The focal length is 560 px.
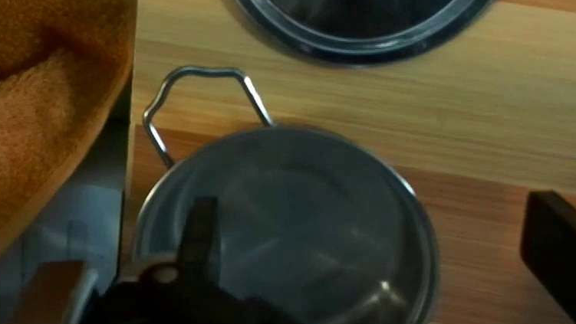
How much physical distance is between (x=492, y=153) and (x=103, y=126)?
139mm

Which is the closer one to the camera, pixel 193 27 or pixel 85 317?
pixel 85 317

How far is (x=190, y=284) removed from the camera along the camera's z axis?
4.41 inches

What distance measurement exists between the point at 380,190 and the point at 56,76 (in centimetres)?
13.1

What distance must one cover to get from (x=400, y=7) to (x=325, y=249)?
87mm

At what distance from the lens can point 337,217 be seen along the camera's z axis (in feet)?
0.654

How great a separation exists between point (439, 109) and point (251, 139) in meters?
0.064

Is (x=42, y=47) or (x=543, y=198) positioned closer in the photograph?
(x=543, y=198)

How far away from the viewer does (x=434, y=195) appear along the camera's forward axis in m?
0.197

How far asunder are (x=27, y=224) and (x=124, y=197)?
0.142 feet

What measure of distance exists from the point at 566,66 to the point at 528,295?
0.083 m

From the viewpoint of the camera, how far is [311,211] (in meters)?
0.200

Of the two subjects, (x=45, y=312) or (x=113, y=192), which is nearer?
(x=45, y=312)

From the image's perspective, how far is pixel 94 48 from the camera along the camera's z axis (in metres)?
0.219

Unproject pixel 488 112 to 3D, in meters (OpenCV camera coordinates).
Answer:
(0.066, -0.016, 0.186)

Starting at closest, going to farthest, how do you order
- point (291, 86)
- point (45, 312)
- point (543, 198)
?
1. point (45, 312)
2. point (543, 198)
3. point (291, 86)

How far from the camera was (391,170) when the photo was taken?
0.190 metres

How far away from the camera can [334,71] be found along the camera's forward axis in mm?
186

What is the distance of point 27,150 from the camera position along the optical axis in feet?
0.684

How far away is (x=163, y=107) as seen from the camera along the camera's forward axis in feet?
0.641

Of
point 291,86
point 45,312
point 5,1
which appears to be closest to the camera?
point 45,312

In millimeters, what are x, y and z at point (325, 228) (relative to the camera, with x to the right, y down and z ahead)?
(13, 24, 201)

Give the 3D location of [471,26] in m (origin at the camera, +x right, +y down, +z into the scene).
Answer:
(0.058, -0.043, 0.178)
